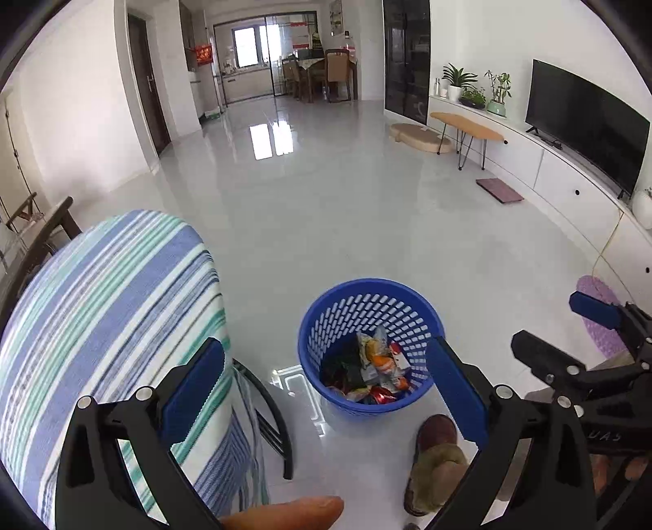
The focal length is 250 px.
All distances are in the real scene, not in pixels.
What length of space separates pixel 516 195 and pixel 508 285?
826mm

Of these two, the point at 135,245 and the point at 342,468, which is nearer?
the point at 135,245

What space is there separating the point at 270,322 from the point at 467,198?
1.14m

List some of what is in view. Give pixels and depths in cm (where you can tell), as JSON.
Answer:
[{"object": "small wooden bench", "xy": [465, 126], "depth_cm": 121.1}, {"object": "flat television", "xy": [587, 122]}, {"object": "long white low cabinet", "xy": [571, 179]}, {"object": "glass-partitioned kitchen", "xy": [253, 61]}, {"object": "glossy pale tiled floor", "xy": [326, 212], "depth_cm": 108.6}, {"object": "striped cloth", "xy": [102, 302]}]

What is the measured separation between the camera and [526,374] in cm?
52.8

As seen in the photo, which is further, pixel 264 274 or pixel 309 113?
pixel 309 113

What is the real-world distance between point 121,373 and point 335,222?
957mm

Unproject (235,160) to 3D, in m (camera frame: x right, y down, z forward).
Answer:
(-0.685, -0.864, 1.682)

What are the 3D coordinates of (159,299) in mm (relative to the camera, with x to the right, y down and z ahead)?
(-159, 24, 202)

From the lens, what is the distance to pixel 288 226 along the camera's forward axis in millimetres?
1033

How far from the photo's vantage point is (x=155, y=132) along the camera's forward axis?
213.2cm

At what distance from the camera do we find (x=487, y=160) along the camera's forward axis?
1357 millimetres

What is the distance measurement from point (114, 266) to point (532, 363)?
42.0cm

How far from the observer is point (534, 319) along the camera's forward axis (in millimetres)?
642

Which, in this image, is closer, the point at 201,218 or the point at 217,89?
the point at 201,218

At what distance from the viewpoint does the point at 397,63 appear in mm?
1773

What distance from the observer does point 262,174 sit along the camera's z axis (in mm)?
1431

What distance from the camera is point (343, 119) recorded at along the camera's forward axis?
2.27 meters
